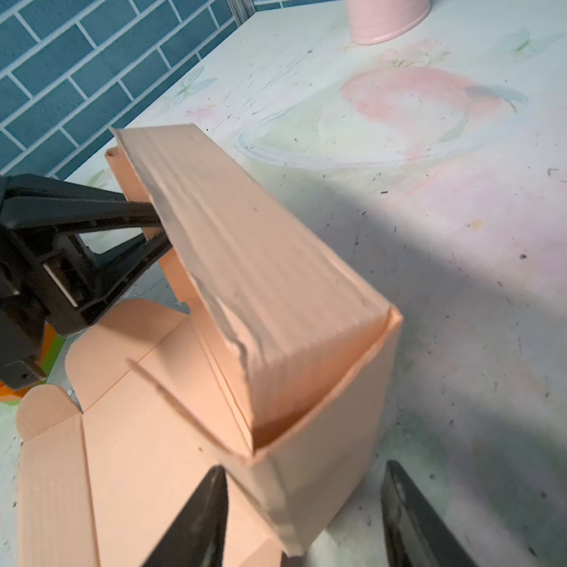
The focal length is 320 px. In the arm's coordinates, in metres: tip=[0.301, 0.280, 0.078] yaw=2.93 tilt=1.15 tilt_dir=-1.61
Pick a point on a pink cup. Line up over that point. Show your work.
Pink cup: at (382, 20)
Going straight down, the gripper lands at: (350, 507)
Offset right in the picture ≈ 0.088 m
Offset up in the picture ≈ 0.419 m
Picture right, in the arm's axes = (cos(yaw), sin(yaw)) = (cos(2.93), sin(2.93)) = (-0.978, 0.210)
Picture up, in the arm's axes = (-sin(yaw), cos(yaw)) = (-0.210, -0.978)
Move = offset right × picture right + offset up × picture up = 0.088 × (-0.978, 0.210) + 0.419 × (-0.210, -0.978) = (-0.174, -0.391) m
Goal = tip + move = (0.301, 0.280) + (-0.174, -0.391) = (0.127, -0.111) m
Distance to move = √((-0.174)² + (-0.391)²) = 0.428 m
Lined up before moving (within 0.02 m)? 0.428 ≥ 0.02, so no
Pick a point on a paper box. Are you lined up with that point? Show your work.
Paper box: at (249, 384)
Going straight down, the gripper lands at: (350, 507)
Offset right in the picture ≈ 0.009 m, after correcting for the viewing angle (in raw pixels, the point is left of the landing spot)
Offset up in the picture ≈ 0.008 m
Picture right, in the arm's axes = (cos(yaw), sin(yaw)) = (cos(2.93), sin(2.93)) = (-0.978, 0.210)
Picture up, in the arm's axes = (-sin(yaw), cos(yaw)) = (-0.210, -0.978)
Move = offset right × picture right + offset up × picture up = 0.009 × (-0.978, 0.210) + 0.008 × (-0.210, -0.978) = (-0.010, -0.006) m
Goal = tip + move = (0.301, 0.280) + (-0.010, -0.006) = (0.291, 0.274) m
Distance to move = √((-0.010)² + (-0.006)²) = 0.012 m
Lined up (within 0.02 m)? 0.012 < 0.02, so yes
